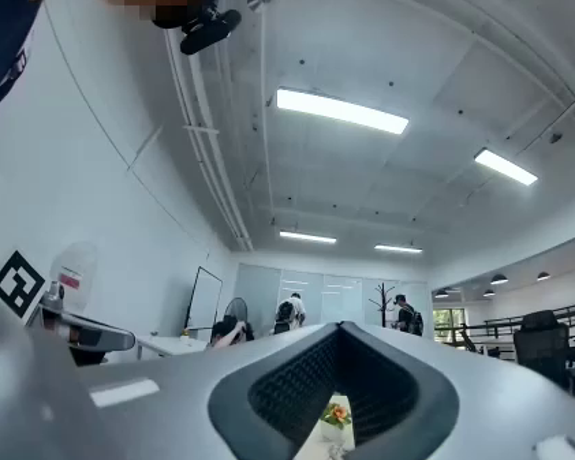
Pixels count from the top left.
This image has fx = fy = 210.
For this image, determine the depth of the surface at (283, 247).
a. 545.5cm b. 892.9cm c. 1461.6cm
a
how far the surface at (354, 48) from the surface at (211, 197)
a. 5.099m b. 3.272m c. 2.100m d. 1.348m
b
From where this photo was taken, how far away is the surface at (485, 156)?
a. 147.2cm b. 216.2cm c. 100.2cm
a
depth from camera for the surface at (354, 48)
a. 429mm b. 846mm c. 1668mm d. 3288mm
c
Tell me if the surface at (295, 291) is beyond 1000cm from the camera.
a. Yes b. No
b
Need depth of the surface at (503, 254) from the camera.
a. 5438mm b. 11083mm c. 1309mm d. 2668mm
d
